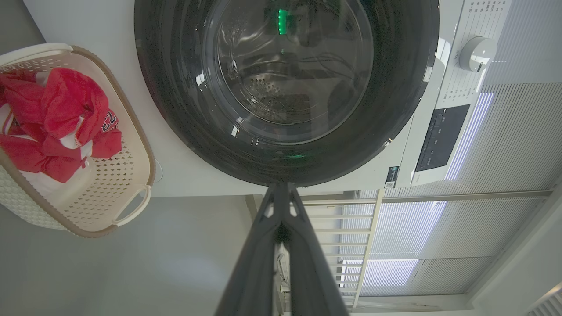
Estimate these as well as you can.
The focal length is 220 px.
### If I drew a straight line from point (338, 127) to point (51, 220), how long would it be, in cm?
56.0

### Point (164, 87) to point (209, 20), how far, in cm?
15.2

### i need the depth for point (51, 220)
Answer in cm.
33.4

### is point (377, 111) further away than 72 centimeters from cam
No

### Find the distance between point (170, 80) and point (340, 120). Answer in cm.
35.7

